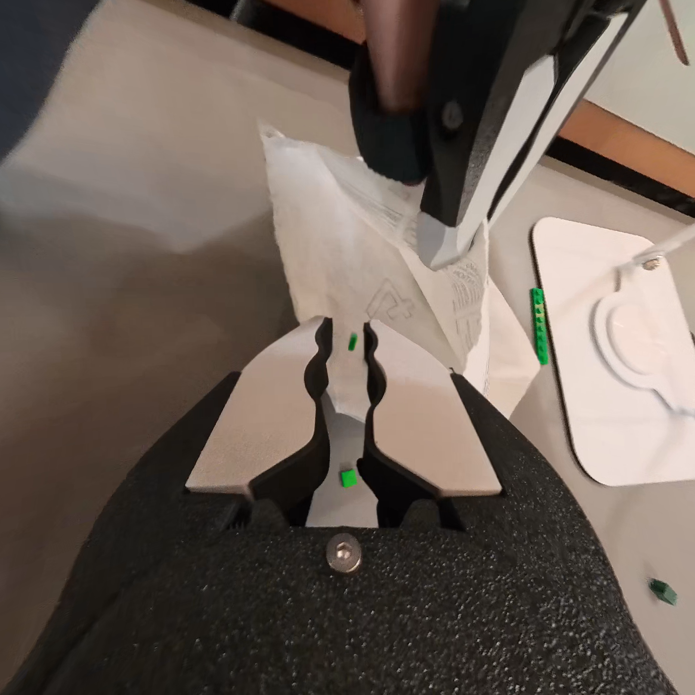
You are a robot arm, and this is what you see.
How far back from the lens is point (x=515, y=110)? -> The camera is 7.0 cm from point (x=515, y=110).
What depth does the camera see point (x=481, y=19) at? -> About 5.1 cm.
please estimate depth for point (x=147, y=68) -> Maybe 20.4 cm.
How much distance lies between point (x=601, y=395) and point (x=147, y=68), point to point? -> They're about 40.8 cm apart.
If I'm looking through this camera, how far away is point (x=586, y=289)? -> Its depth is about 26.4 cm.
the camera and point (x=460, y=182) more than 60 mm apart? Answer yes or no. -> Yes
